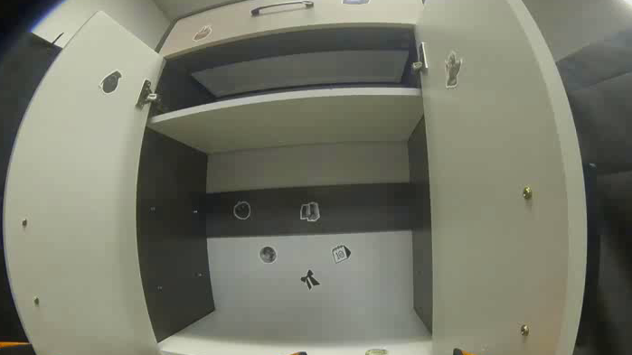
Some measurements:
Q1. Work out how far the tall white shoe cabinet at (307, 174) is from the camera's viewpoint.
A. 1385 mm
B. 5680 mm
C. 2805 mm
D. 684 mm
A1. D.

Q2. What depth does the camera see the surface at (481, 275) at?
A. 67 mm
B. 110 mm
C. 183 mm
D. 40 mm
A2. C.

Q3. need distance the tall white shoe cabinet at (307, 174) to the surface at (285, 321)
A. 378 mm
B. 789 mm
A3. A.

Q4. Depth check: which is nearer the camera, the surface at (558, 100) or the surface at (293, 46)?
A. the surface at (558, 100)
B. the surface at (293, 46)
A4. A.

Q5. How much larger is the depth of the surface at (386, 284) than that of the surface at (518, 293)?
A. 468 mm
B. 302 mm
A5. A.

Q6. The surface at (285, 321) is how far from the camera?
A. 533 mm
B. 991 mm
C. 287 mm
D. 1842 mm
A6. A.

